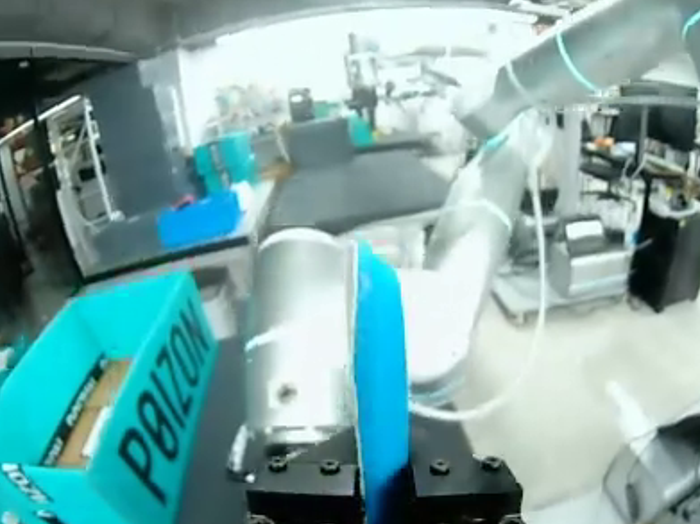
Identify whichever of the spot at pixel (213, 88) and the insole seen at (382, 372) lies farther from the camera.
The spot at pixel (213, 88).
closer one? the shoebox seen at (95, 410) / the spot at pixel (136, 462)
The spot at pixel (136, 462).
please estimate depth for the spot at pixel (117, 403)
0.317 m.
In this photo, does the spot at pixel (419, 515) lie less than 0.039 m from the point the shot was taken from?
No.
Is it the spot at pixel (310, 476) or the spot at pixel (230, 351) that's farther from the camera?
The spot at pixel (230, 351).
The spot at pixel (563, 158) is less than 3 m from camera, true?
Yes.
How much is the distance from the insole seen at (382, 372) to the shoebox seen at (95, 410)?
0.668 m.
